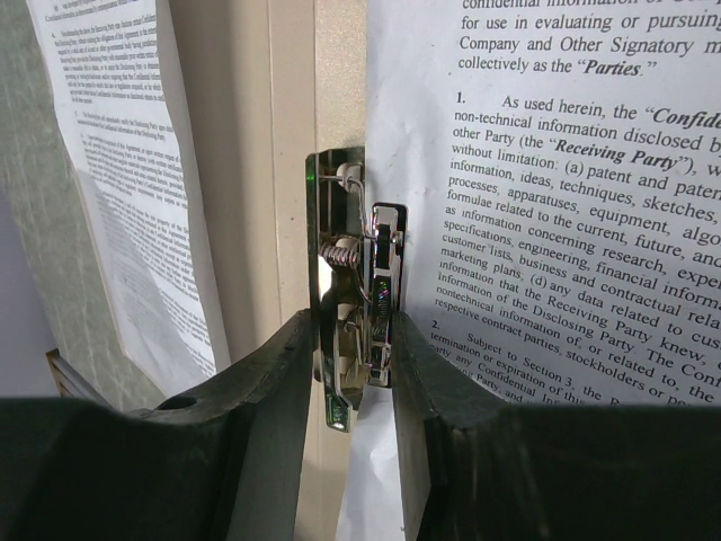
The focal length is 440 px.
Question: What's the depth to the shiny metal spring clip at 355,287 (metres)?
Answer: 0.131

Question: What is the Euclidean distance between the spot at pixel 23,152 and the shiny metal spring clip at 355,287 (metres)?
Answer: 0.303

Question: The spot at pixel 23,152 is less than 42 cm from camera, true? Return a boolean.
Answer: true

